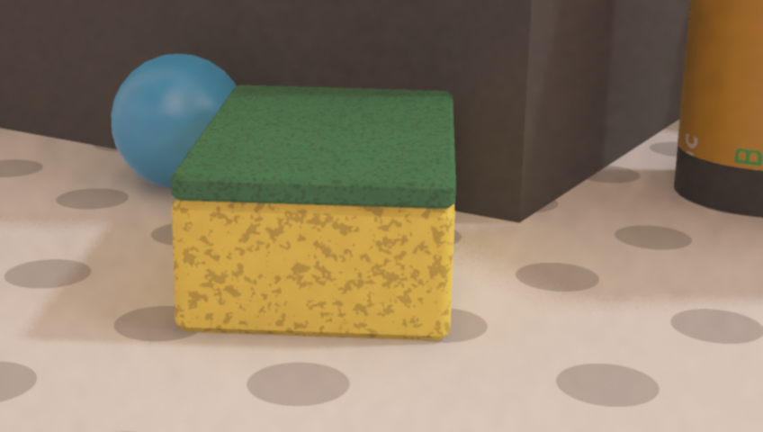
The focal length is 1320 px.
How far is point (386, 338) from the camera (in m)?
0.310
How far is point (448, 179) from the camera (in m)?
0.300
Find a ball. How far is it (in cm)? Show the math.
Location: (166, 112)
Edges: (127, 165), (197, 56)
Apparent span = √((197 − 127)² + (165 − 56)²) = 130 px
Actual span ≈ 4.0 cm
Distance from the camera = focal length × actual span ÷ apparent span = 1320 × 4.0 ÷ 130 = 40.6 cm
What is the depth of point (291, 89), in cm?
38.8
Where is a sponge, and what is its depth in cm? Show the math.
Location: (318, 215)
Edges: (172, 207), (453, 216)
Apparent span = √((453 − 172)² + (216 − 207)²) = 281 px
Actual span ≈ 6.4 cm
Distance from the camera = focal length × actual span ÷ apparent span = 1320 × 6.4 ÷ 281 = 30.1 cm
